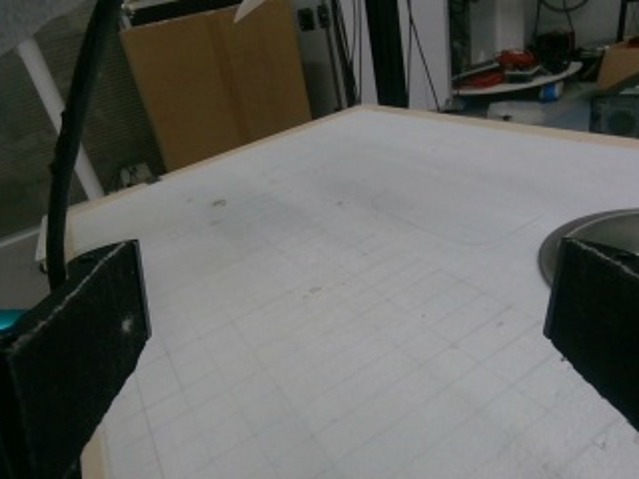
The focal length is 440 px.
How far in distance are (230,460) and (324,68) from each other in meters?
2.25

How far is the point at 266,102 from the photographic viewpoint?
6.528 feet

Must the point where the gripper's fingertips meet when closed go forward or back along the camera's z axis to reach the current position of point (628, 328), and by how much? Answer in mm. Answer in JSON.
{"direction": "back", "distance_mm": 43}

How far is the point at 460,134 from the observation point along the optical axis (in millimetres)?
553

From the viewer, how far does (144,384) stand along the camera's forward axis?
0.27m

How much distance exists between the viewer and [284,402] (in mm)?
235

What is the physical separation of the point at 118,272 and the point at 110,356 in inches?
0.59

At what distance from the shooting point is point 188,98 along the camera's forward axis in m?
1.82

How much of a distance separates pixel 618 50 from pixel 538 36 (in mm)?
831

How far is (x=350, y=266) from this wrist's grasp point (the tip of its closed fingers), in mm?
227

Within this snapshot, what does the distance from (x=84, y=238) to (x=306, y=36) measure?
2037 mm

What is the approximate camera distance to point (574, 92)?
2575 mm

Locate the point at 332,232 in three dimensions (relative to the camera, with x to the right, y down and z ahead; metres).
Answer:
(0.011, -0.006, 0.395)

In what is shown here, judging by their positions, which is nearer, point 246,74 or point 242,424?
point 242,424

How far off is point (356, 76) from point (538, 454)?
1495 millimetres

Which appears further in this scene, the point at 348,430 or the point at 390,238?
the point at 390,238

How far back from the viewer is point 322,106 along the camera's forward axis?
7.721 ft

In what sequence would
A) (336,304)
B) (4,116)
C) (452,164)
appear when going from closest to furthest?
(336,304)
(452,164)
(4,116)

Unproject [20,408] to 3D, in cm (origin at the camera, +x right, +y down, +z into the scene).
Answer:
(-3.6, 2.1, 5.1)

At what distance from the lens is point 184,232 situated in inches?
18.09

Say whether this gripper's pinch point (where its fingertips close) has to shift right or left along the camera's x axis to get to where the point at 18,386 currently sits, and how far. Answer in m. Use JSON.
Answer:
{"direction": "left", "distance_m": 0.040}

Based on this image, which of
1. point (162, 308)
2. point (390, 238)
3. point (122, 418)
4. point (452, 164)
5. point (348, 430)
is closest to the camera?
point (348, 430)

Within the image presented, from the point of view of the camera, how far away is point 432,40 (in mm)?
2056

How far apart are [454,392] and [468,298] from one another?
0.251 feet

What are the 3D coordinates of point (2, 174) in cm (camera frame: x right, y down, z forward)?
(-180.2, -37.0, 237.2)

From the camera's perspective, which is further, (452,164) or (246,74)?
(246,74)

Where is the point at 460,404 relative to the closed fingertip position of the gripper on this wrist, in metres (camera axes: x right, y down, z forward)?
(0.065, 0.074, 0.101)
